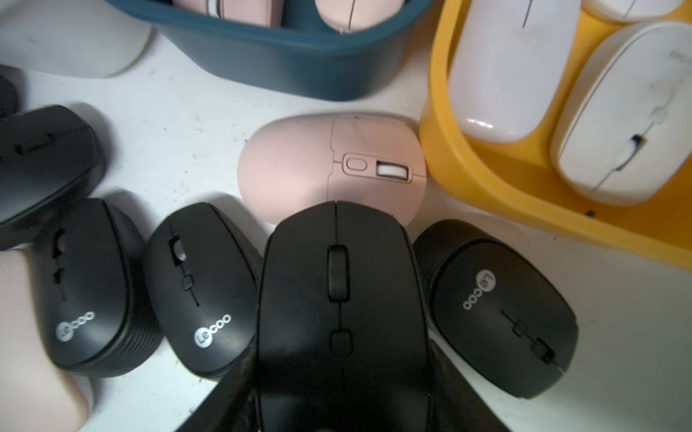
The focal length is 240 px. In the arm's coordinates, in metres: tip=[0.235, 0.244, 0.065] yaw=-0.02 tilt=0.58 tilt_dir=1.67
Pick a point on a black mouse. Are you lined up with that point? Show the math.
Black mouse: pixel (341, 284)
Where the gripper would land: (345, 351)
Error right in the image ≈ -0.001 m
Error up in the image ≈ 0.027 m
Image right, in the arm's axes = (cos(yaw), sin(yaw)) = (cos(-0.02), sin(-0.02)) = (1.000, -0.020)
Image up, in the arm's axes = (-sin(yaw), cos(yaw)) = (0.020, 1.000)
Move = error right * image right + error up * image up = -0.001 * (1.000, -0.020) + 0.027 * (0.020, 1.000) = (0.000, 0.027) m
Goal = tip + move = (0.235, 0.244) + (0.000, 0.027) = (0.235, 0.271) m
Length of the move = sqrt(0.000^2 + 0.027^2) = 0.027 m
Lined up (within 0.02 m)? 0.027 >= 0.02, so no
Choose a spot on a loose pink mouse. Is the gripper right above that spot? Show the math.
Loose pink mouse: pixel (329, 168)
Where the gripper would land: (345, 351)
Error right in the image ≈ -0.009 m
Error up in the image ≈ 0.073 m
Image right, in the arm's axes = (cos(yaw), sin(yaw)) = (cos(-0.02), sin(-0.02)) = (1.000, -0.020)
Image up, in the arm's axes = (-sin(yaw), cos(yaw)) = (0.020, 1.000)
Move = error right * image right + error up * image up = -0.009 * (1.000, -0.020) + 0.073 * (0.020, 1.000) = (-0.008, 0.073) m
Goal = tip + move = (0.235, 0.244) + (-0.008, 0.073) = (0.227, 0.317) m
Length of the move = sqrt((-0.008)^2 + 0.073^2) = 0.073 m
Lined up (within 0.02 m)? 0.073 >= 0.02, so no
